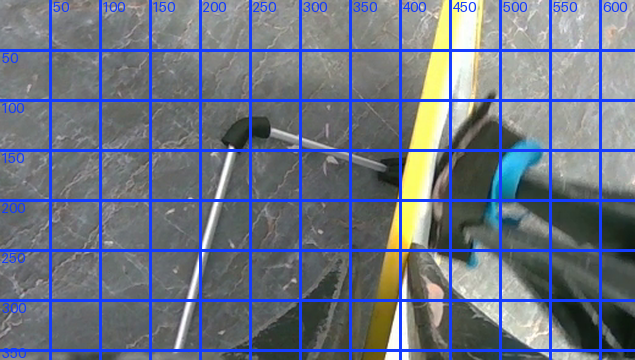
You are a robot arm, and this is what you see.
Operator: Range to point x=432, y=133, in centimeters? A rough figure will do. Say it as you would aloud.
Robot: fourteen centimetres
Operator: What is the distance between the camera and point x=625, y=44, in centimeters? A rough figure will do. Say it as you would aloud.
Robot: forty-eight centimetres
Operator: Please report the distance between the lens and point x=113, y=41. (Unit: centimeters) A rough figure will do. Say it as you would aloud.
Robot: twenty-five centimetres
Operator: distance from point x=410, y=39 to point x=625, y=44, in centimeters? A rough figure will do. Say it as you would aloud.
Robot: twenty-eight centimetres
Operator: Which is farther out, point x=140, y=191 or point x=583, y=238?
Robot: point x=140, y=191
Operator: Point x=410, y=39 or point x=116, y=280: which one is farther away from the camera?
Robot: point x=410, y=39
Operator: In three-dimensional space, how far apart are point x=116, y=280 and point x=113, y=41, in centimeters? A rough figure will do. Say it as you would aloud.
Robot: eleven centimetres
